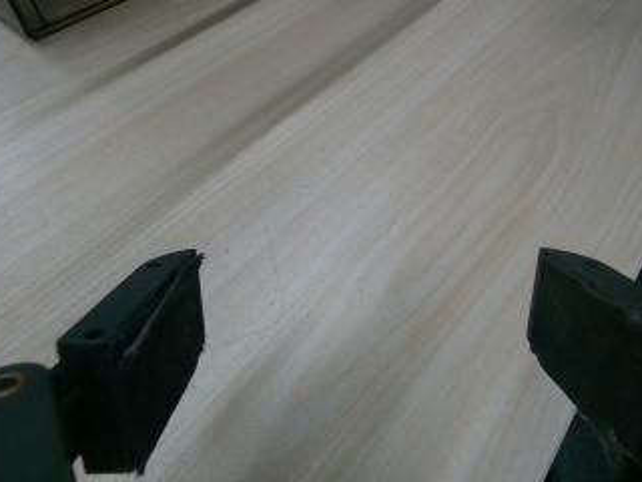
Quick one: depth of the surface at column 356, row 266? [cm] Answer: about 15.1cm
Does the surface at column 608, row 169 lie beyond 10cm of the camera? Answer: yes
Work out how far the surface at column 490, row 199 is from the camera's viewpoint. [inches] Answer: about 6.8in
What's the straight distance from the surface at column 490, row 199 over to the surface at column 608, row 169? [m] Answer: about 0.062m
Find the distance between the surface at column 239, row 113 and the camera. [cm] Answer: about 18.6cm
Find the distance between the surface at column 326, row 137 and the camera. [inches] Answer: about 7.2in
